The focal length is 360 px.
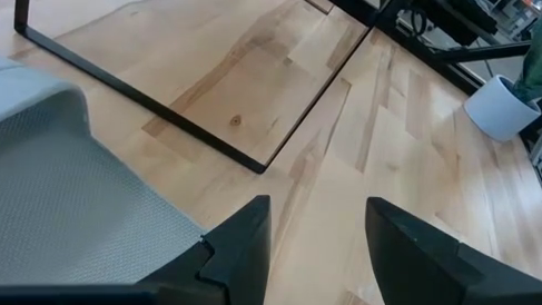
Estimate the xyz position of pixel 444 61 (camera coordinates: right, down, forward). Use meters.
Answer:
(0.310, -0.162, 0.626)

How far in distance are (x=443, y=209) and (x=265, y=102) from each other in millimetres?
202

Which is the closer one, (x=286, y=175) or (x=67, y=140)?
(x=67, y=140)

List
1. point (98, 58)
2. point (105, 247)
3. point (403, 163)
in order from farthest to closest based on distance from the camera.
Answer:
1. point (403, 163)
2. point (98, 58)
3. point (105, 247)

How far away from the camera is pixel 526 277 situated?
59 mm

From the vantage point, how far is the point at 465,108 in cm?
56.5

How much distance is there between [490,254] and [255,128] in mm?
257

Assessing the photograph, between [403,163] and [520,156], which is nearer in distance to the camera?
[403,163]

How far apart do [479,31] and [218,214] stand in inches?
34.72

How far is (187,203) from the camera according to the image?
0.21m

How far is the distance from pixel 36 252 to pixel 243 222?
12.2 centimetres

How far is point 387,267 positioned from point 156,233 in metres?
0.13

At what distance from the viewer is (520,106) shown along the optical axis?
1.804ft

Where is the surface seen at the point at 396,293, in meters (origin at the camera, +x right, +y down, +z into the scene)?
(0.029, 0.033, 0.082)

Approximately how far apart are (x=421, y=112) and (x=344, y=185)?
0.24m

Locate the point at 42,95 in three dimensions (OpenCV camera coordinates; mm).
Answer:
(-103, -26, 166)

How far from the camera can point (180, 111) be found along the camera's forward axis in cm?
25.6

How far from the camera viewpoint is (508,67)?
2.039 ft

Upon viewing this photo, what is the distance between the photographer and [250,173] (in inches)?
9.74

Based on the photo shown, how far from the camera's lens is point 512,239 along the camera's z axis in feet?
1.22

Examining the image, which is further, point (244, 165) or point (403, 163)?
point (403, 163)

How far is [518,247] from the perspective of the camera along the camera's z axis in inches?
14.49

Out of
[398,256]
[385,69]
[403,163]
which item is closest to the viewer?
[398,256]
